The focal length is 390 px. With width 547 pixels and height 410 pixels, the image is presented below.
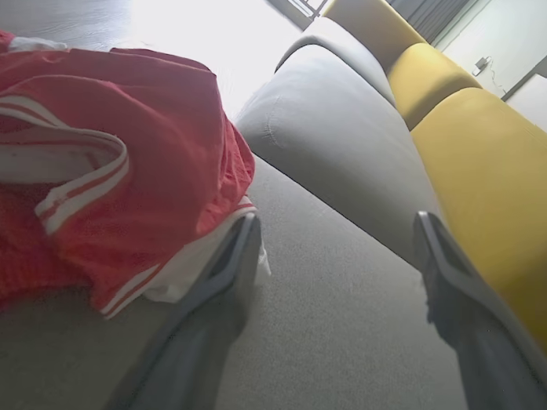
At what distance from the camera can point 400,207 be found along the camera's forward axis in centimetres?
75.3

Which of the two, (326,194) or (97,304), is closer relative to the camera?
(97,304)

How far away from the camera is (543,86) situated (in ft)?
4.843

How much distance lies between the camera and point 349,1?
2435 millimetres

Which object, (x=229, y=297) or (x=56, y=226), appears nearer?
(x=229, y=297)

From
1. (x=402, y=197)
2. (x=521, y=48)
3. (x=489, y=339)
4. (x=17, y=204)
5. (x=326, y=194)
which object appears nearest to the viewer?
(x=489, y=339)

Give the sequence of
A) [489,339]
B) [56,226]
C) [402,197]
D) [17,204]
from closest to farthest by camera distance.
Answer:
[489,339] < [56,226] < [17,204] < [402,197]

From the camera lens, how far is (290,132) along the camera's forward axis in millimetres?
707

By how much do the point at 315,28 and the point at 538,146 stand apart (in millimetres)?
1313

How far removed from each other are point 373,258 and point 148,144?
0.342 m

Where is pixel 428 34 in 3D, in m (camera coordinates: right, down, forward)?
(1.371, -1.519, 3.148)

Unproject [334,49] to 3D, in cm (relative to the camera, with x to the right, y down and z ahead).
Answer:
(26.4, -68.6, 162.5)

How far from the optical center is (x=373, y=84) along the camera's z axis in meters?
1.626

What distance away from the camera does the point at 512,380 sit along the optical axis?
0.195ft

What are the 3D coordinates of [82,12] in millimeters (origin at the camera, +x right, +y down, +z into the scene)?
(-609, -615, 1252)

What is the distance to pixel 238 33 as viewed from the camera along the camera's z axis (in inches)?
83.19

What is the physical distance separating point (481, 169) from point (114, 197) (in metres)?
1.033

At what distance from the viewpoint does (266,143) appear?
687 mm

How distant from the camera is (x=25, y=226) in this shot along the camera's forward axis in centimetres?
21.7

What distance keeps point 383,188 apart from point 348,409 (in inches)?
20.28

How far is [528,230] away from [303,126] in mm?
526

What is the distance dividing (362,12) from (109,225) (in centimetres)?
265.3

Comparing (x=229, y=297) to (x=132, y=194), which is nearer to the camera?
(x=229, y=297)
